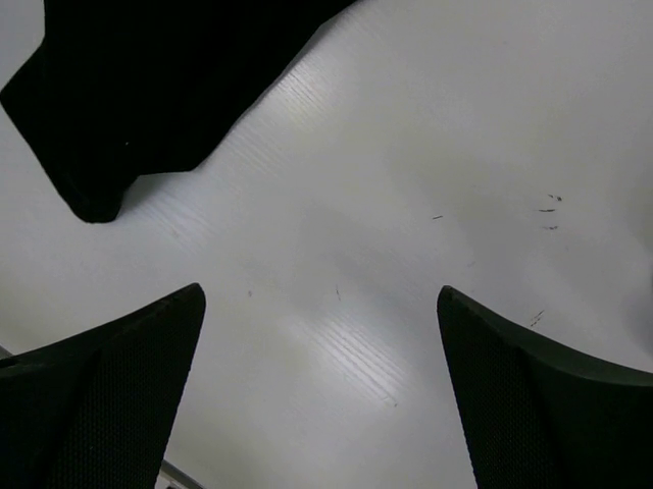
- distance from camera to the spot at (144, 412): 10.3 centimetres
- the spot at (282, 382) depth from viewpoint: 35.1 centimetres
- farther object (the spot at (504, 364) | the spot at (89, 286)): the spot at (89, 286)
- true distance the spot at (144, 412) to the spot at (282, 382): 26.1 centimetres
- distance from the spot at (504, 364) to the spot at (261, 310): 26.5 centimetres
- nearer the camera, the spot at (213, 207) or the spot at (480, 333): the spot at (480, 333)
- the spot at (261, 310) camera depth: 33.3 centimetres
- d(the spot at (89, 286), the spot at (213, 207)): 13.3 centimetres
